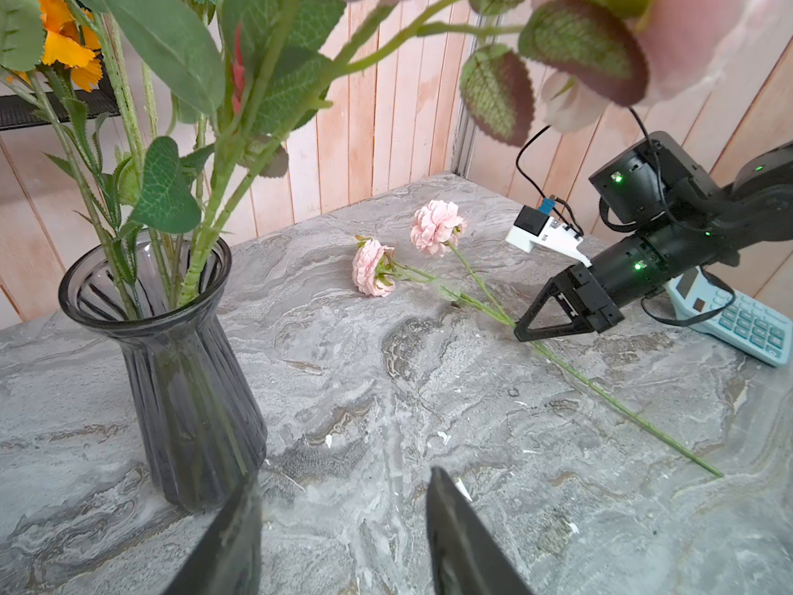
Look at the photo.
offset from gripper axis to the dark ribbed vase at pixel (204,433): 10.2 cm left, 13.3 cm down.
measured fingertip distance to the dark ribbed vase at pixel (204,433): 21.4 cm.
